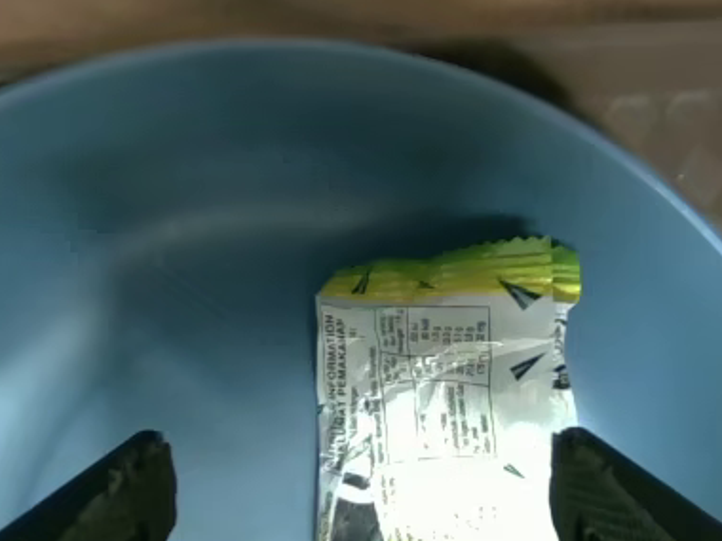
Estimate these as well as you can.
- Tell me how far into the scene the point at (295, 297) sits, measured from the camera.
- Approx. 0.139 meters.
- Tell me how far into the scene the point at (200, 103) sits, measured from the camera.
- Approx. 0.104 meters.
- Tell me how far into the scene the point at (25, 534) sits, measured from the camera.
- Approx. 0.063 meters.
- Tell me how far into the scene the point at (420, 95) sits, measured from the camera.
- Approx. 0.105 meters.
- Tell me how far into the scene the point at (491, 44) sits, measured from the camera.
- Approx. 0.151 meters.
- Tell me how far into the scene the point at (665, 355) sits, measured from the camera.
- Approx. 0.123 meters.
